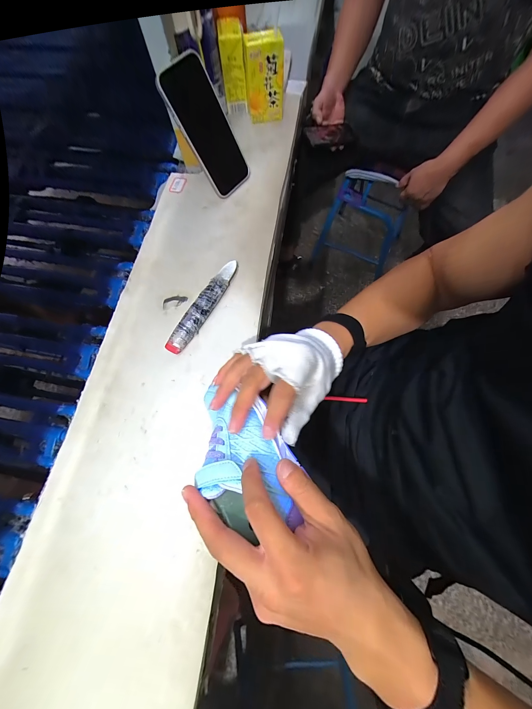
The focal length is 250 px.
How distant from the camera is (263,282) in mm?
381

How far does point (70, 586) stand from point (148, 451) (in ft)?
0.50

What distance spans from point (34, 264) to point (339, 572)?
2.304 feet

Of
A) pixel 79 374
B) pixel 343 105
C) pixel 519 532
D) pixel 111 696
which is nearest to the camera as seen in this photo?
pixel 519 532

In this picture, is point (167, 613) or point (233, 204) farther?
point (233, 204)

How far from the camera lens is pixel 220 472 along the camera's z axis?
0.730 feet

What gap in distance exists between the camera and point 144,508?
0.969ft

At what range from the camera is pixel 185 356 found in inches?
13.96

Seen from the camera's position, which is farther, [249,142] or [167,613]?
[249,142]

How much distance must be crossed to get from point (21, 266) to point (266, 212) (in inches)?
19.81

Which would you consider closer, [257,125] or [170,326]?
[170,326]

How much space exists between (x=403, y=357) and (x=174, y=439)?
13.46 inches

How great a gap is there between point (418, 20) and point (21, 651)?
1.18m

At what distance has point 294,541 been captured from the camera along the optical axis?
175 mm

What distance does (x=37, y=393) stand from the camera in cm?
61.2

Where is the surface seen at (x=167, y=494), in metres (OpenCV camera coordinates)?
(-0.119, 0.170, 0.300)

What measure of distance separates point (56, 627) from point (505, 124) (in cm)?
117.9

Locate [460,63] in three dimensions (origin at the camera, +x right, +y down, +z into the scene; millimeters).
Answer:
(444, -665, 565)

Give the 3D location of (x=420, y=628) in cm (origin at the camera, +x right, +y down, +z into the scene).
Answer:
(11.5, 20.3, 18.3)

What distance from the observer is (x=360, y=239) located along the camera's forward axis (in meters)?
1.46

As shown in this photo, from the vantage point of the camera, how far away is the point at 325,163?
74.4 centimetres

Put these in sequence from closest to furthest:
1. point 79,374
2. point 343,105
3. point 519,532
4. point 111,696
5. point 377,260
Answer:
point 519,532 → point 111,696 → point 79,374 → point 343,105 → point 377,260

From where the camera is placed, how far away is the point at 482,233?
294mm
